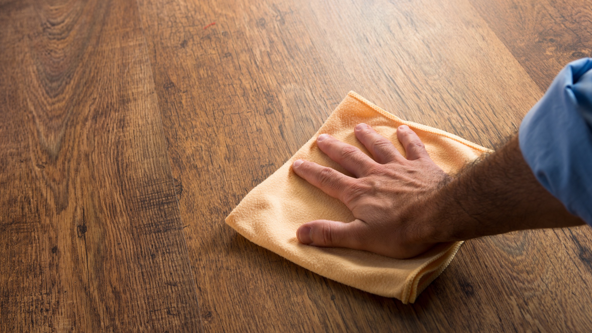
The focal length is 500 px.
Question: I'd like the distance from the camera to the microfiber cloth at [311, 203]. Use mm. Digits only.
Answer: 525

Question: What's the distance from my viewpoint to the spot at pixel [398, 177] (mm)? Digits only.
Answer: 496

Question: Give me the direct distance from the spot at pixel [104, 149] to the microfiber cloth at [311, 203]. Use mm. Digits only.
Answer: 263

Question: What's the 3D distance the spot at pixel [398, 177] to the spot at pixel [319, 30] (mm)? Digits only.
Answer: 301

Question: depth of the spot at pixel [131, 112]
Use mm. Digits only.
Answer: 632

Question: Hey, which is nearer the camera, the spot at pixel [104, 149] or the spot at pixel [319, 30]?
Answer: spot at pixel [104, 149]

